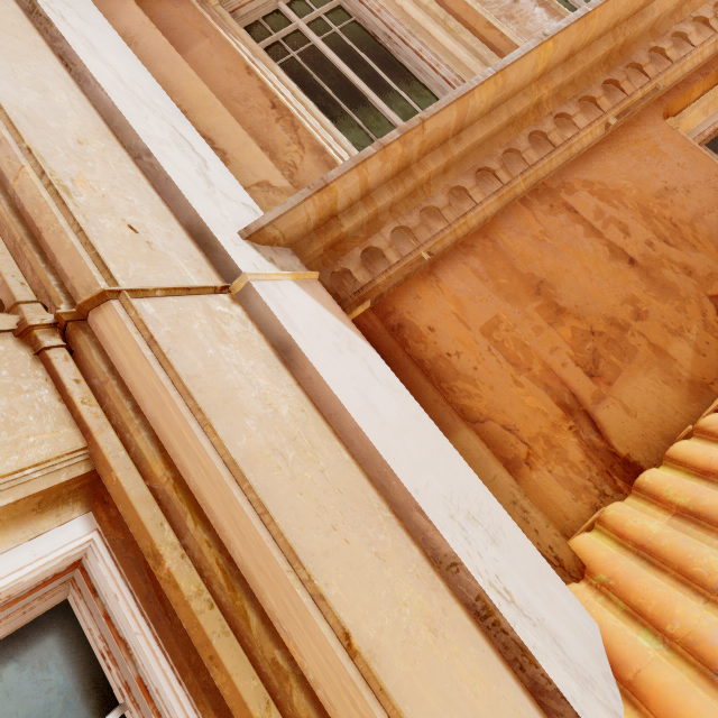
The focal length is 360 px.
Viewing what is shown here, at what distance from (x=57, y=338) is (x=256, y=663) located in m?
1.15

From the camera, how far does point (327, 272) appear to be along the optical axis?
7.36 ft

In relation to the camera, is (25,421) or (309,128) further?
(309,128)

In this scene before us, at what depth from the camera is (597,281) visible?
7.82 ft

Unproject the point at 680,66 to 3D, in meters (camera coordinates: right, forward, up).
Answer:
(2.37, 2.65, 2.16)

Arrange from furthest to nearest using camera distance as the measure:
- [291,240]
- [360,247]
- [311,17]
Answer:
[311,17], [360,247], [291,240]

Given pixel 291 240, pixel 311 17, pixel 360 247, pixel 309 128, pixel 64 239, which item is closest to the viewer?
pixel 64 239

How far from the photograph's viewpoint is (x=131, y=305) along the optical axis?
124cm

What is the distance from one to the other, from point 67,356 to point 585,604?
2.40 meters

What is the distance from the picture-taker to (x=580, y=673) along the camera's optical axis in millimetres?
1348

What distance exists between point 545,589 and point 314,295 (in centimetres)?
172

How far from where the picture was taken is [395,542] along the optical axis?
1.32m

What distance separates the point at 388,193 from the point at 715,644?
8.29 feet

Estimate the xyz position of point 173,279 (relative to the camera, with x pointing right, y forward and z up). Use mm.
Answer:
(-758, 1466, 323)

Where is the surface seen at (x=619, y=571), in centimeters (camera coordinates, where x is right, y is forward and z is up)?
(126, 174, -103)

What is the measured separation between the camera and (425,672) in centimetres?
108

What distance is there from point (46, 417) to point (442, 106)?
2.30m

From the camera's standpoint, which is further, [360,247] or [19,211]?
[360,247]

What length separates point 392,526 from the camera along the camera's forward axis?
1354 mm

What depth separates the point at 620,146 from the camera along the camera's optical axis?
264cm

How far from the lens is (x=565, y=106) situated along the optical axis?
2.52 meters

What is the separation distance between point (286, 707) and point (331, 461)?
683mm

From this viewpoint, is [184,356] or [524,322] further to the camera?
[524,322]
